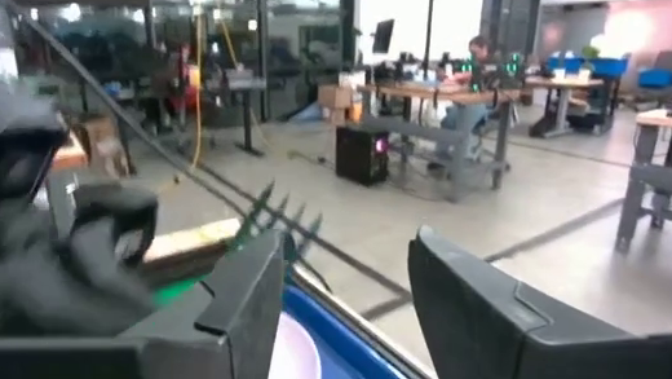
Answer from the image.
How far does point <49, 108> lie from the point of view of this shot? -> about 0.17m
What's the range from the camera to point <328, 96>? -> about 5.62m
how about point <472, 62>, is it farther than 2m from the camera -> yes
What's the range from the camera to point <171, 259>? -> about 0.67m
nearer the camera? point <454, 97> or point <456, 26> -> point <454, 97>
